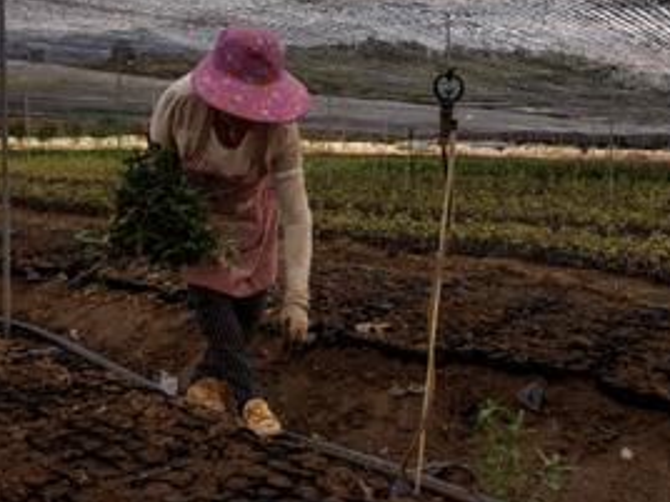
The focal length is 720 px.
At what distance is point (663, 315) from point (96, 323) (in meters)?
4.53

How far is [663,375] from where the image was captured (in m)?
4.13

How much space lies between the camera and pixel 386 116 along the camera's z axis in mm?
18015

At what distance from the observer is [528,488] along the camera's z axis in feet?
12.1

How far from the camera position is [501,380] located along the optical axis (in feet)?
14.9

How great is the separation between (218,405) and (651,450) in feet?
7.37

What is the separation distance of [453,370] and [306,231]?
5.95 feet

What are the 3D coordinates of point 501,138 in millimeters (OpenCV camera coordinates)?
(7042, -4758, 29368)

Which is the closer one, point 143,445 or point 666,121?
point 143,445

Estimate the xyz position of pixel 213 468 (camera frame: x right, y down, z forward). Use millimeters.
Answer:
(-459, 847, 3043)

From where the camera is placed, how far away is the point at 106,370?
4605 mm

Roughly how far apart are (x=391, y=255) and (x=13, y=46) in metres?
4.85

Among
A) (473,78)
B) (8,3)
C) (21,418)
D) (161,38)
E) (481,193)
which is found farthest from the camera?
(481,193)

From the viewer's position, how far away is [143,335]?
5.89 m

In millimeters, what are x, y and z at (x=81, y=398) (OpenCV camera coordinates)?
(-1220, 704, 3822)

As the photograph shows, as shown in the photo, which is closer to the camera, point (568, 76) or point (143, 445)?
point (143, 445)

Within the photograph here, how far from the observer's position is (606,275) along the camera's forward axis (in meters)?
7.27

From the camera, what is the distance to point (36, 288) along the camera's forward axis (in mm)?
7051

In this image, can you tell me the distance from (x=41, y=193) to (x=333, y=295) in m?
8.67

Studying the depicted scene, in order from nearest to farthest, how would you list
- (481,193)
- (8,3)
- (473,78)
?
(8,3)
(473,78)
(481,193)

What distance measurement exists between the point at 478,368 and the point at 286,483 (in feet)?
6.76

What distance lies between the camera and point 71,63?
9.64m

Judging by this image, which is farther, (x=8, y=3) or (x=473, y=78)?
(x=473, y=78)
